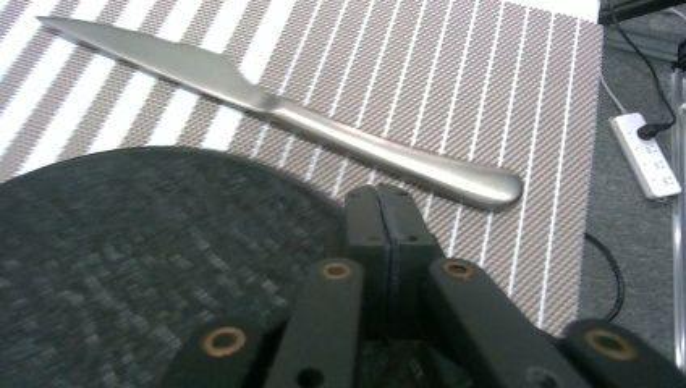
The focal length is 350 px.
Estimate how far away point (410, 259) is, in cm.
7.9
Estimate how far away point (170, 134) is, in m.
0.152
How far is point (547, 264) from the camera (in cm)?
13.9
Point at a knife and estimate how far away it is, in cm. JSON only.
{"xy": [275, 117], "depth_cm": 15.3}
